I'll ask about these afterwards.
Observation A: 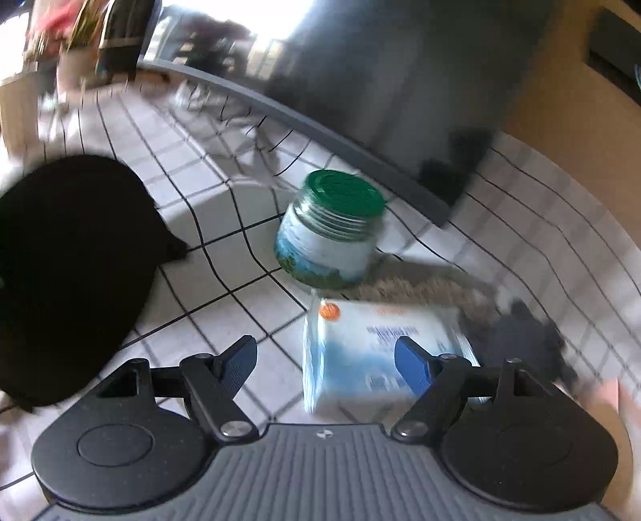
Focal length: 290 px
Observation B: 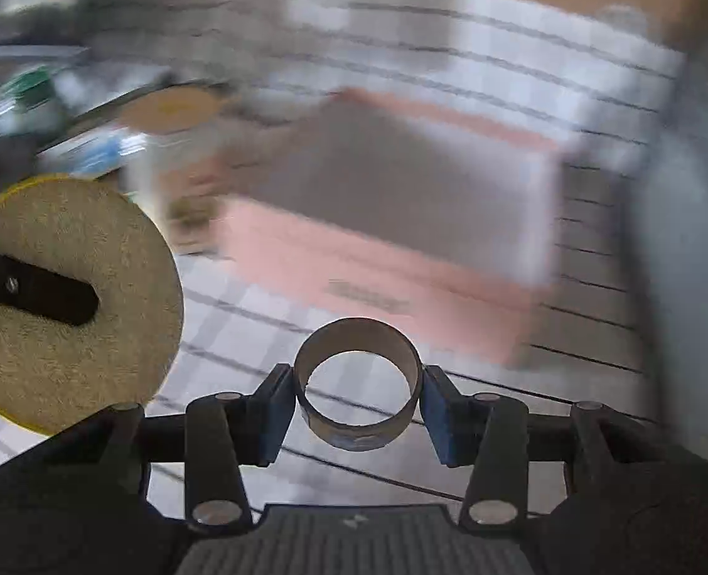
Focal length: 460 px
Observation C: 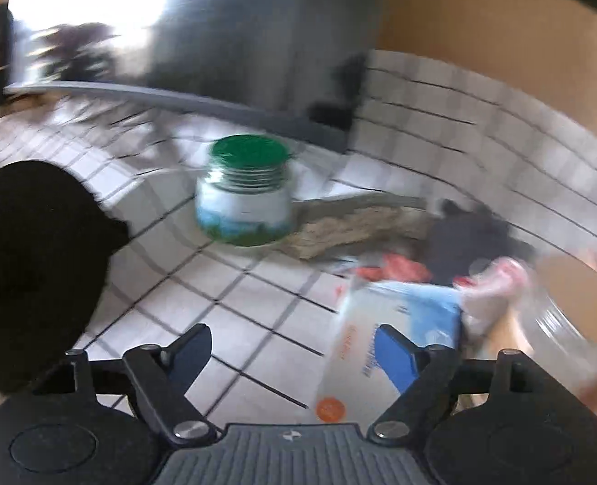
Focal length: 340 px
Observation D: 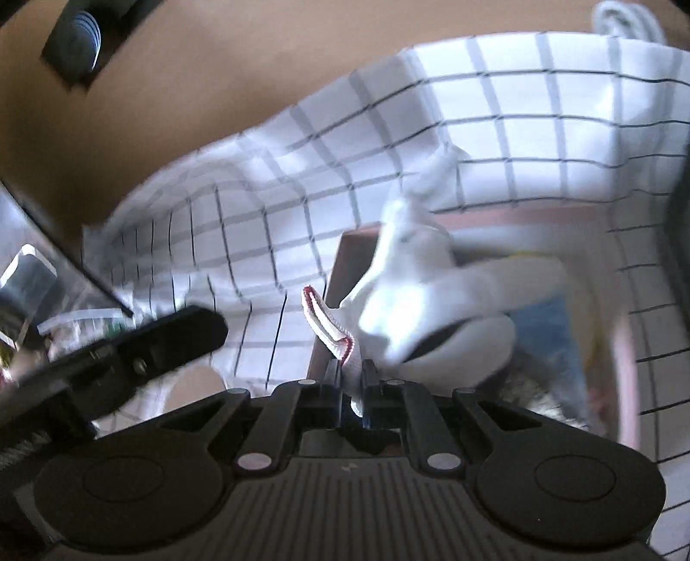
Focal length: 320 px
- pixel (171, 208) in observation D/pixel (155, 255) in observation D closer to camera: pixel (171, 208) in observation D
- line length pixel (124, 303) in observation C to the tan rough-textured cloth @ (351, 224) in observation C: 7.9 inches
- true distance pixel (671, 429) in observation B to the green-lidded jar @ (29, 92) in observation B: 24.0 inches
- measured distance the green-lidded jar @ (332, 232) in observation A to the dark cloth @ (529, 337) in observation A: 6.6 inches
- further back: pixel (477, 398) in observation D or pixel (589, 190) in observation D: pixel (589, 190) in observation D
